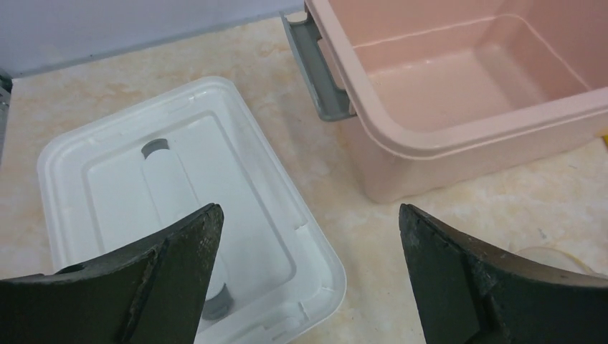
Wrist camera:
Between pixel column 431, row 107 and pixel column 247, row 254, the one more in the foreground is pixel column 247, row 254.
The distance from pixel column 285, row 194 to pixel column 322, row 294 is four inches.
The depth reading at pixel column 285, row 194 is twelve inches.
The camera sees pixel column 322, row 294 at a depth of ten inches.
